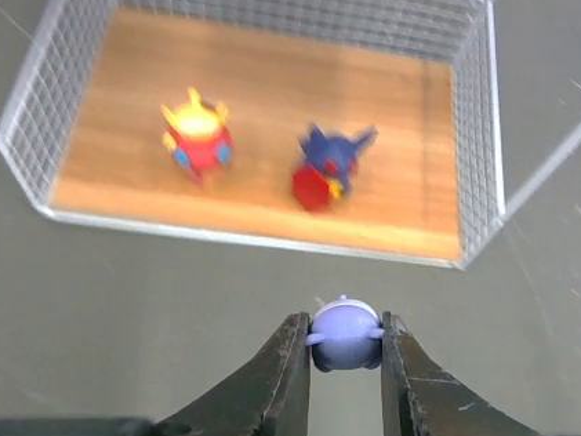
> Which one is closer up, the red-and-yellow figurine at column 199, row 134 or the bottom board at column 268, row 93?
the red-and-yellow figurine
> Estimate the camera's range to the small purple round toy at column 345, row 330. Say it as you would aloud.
thirteen centimetres
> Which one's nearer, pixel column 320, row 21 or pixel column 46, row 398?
pixel column 46, row 398
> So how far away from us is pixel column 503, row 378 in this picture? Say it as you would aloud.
thirty-six centimetres
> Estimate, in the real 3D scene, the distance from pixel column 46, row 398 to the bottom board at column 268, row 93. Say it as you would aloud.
twenty-seven centimetres
